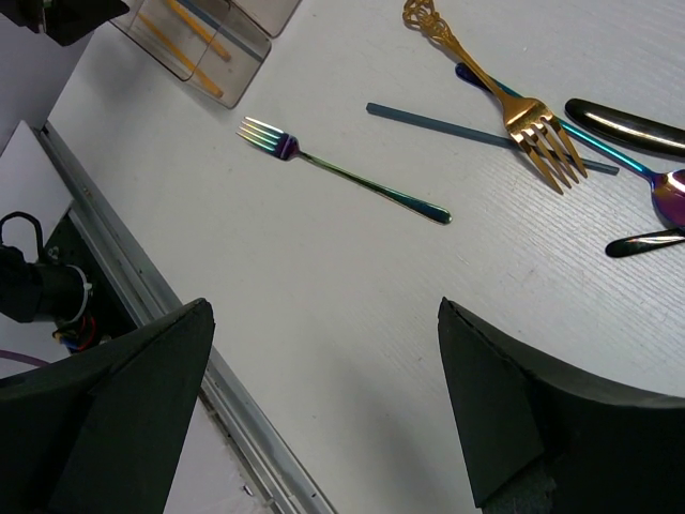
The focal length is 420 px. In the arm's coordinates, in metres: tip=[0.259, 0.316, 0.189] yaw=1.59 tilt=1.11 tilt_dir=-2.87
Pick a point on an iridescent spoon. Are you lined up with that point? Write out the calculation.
Iridescent spoon: pixel (667, 184)
Where the gripper would land if lowered straight down: (441, 322)
Offset right in the image ≈ 0.139 m
Offset up in the image ≈ 0.077 m
Image right, in the arm's axes = (cos(yaw), sin(yaw)) = (cos(1.59), sin(1.59)) = (-0.019, 1.000)
Image up, in the arm's axes = (-sin(yaw), cos(yaw)) = (-1.000, -0.019)
Move = offset right × image right + offset up × image up = 0.139 × (-0.019, 1.000) + 0.077 × (-1.000, -0.019) = (-0.080, 0.138) m
Target = tip + move = (0.259, 0.316) + (-0.080, 0.138) = (0.179, 0.454) m
Distance to move = √((-0.080)² + 0.138²) = 0.160 m
Lined up (within 0.02 m)? 0.160 ≥ 0.02, so no
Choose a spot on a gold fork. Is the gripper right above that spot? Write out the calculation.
Gold fork: pixel (529, 120)
Where the gripper would land if lowered straight down: (441, 322)
Offset right in the image ≈ 0.068 m
Offset up in the image ≈ 0.128 m
Image right, in the arm's axes = (cos(yaw), sin(yaw)) = (cos(1.59), sin(1.59)) = (-0.019, 1.000)
Image up, in the arm's axes = (-sin(yaw), cos(yaw)) = (-1.000, -0.019)
Move = offset right × image right + offset up × image up = 0.068 × (-0.019, 1.000) + 0.128 × (-1.000, -0.019) = (-0.129, 0.066) m
Target = tip + move = (0.259, 0.316) + (-0.129, 0.066) = (0.130, 0.382) m
Distance to move = √((-0.129)² + 0.066²) = 0.145 m
Lined up (within 0.02 m)? 0.145 ≥ 0.02, so no
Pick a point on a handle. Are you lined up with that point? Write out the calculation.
Handle: pixel (439, 214)
Where the gripper would land if lowered straight down: (441, 322)
Offset right in the image ≈ 0.002 m
Offset up in the image ≈ 0.078 m
Image right, in the arm's axes = (cos(yaw), sin(yaw)) = (cos(1.59), sin(1.59)) = (-0.019, 1.000)
Image up, in the arm's axes = (-sin(yaw), cos(yaw)) = (-1.000, -0.019)
Move = offset right × image right + offset up × image up = 0.002 × (-0.019, 1.000) + 0.078 × (-1.000, -0.019) = (-0.078, 0.001) m
Target = tip + move = (0.259, 0.316) + (-0.078, 0.001) = (0.181, 0.317) m
Distance to move = √((-0.078)² + 0.001²) = 0.078 m
Lined up (within 0.02 m)? 0.078 ≥ 0.02, so no
